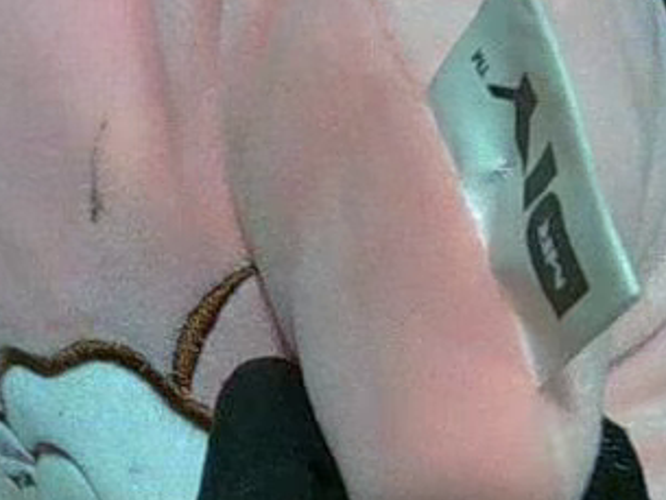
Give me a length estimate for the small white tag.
About 0.024 m
